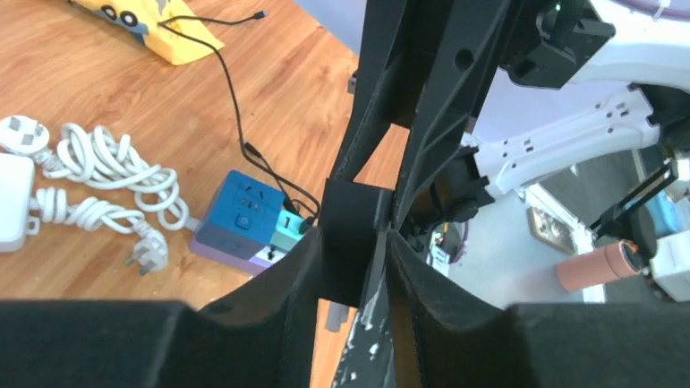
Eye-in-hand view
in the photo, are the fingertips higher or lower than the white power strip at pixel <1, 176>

In the photo, the fingertips appear lower than the white power strip at pixel <1, 176>.

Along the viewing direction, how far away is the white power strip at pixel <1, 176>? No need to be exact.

Along the camera's viewing axis, the white power strip at pixel <1, 176> is 311 mm out.

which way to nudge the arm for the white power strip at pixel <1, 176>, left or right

The white power strip at pixel <1, 176> is positioned to the gripper's left.

